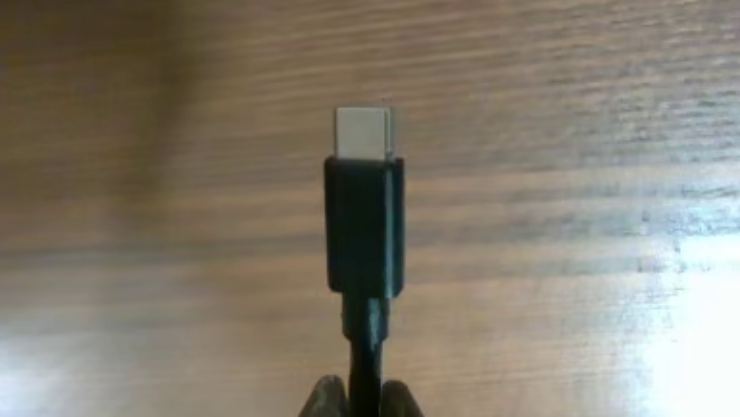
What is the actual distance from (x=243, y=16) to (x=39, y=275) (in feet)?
0.330

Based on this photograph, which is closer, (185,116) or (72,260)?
(185,116)

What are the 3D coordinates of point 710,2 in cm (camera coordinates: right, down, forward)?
(7.7, -4.6, 13.7)

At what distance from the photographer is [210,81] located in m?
0.156

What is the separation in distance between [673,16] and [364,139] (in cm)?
9.6

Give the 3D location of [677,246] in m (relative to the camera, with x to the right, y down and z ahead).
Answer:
(0.080, 0.010, 0.161)

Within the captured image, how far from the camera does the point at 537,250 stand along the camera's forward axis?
0.166 meters

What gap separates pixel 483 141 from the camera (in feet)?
0.510

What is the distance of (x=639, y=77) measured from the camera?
0.145 meters

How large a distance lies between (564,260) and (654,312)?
0.097 feet

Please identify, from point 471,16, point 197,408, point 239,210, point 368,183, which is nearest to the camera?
point 368,183

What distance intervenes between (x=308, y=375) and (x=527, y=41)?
11.4 cm

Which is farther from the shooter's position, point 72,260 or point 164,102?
point 72,260

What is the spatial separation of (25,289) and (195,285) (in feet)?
0.174

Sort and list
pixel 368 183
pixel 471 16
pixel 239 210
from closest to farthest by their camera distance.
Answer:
pixel 368 183
pixel 471 16
pixel 239 210

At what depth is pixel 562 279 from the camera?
0.168 meters

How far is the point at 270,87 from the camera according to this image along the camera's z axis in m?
0.155

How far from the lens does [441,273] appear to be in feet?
0.561

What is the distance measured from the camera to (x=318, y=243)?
0.561ft

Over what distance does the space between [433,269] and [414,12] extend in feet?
0.224

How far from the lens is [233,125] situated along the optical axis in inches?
6.31

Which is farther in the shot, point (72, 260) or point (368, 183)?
point (72, 260)

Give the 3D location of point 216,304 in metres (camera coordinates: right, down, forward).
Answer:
(-0.045, 0.028, 0.182)
